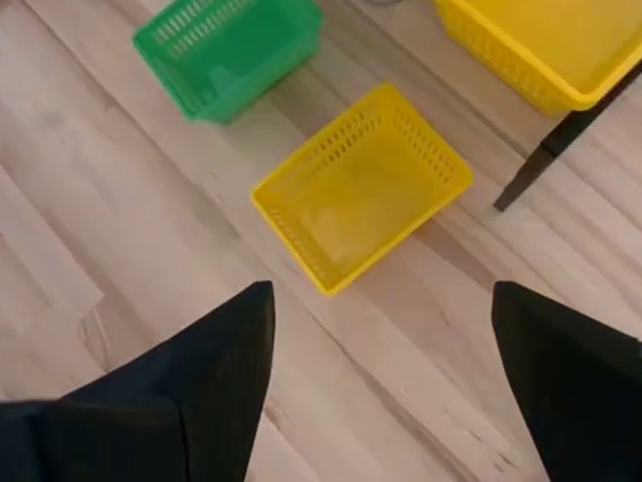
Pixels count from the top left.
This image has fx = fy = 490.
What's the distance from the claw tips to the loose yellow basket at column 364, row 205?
0.342 metres
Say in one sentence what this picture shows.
Plastic baskets in yellow and green sit on a pale wood-grain surface, with the dark jaws of a gripper at the bottom of the view.
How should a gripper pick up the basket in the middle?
Grip it gently by one side wall or its rim, since thin plastic can bend if squeezed hard.
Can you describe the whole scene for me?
The camera looks down on a light wood-grain surface with an empty yellow basket near the middle, a green basket at the upper left and another yellow one partly in view at the upper right. A slim black object sticks out beside the upper-right basket. Two dark gripper fingers reach in from the bottom corners.
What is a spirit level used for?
It is used to check whether a surface is perfectly horizontal or vertical.
